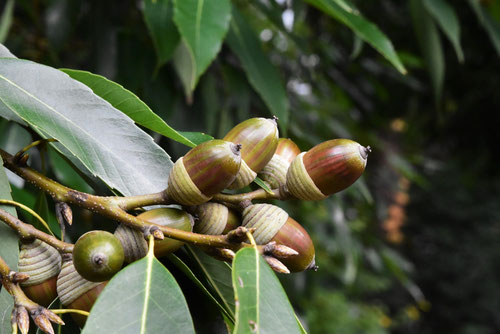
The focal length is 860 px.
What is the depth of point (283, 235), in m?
0.223
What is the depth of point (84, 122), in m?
0.230
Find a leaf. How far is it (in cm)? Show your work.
Location: (127, 104)
Opposite edges: (62, 69), (193, 146)
Apparent size = √((193 − 62)² + (146 − 69)²) = 152 px
Real size ≈ 4.3 cm
Depth = focal length × real size / apparent size = 860 × 4.3 / 152 = 24.3 cm
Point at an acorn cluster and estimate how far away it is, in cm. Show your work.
Location: (205, 211)
Opposite edges: (22, 286), (367, 148)
Apparent size = √((367 − 22)² + (286 − 148)²) = 372 px
Real size ≈ 9.6 cm
Depth = focal length × real size / apparent size = 860 × 9.6 / 372 = 22.2 cm
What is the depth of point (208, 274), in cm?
24.1
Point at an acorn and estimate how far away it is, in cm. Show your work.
Location: (326, 169)
Opposite edges: (287, 187), (369, 148)
Apparent size = √((369 − 287)² + (187 − 148)²) = 91 px
Real size ≈ 2.4 cm
Depth = focal length × real size / apparent size = 860 × 2.4 / 91 = 22.7 cm
